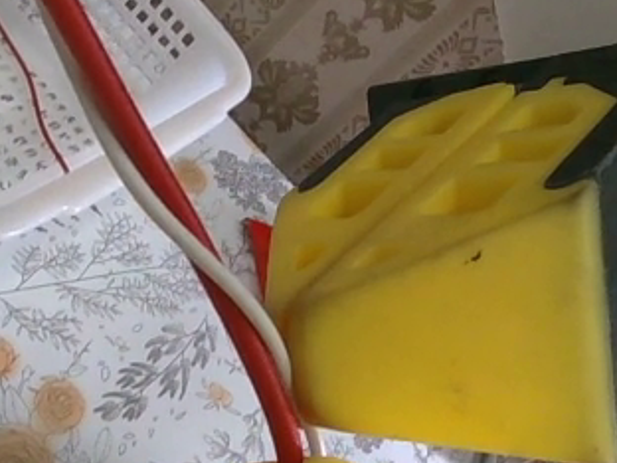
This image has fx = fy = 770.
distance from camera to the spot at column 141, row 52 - 49.3 centimetres
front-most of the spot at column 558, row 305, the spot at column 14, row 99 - the spot at column 558, row 305
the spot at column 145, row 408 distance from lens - 42.3 centimetres
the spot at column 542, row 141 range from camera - 10.4 centimetres
